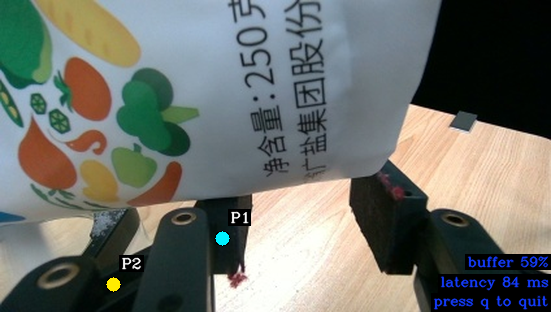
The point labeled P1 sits 2.9in from the camera.
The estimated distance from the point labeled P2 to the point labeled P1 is 1.0in.
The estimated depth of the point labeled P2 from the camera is 2.4in.
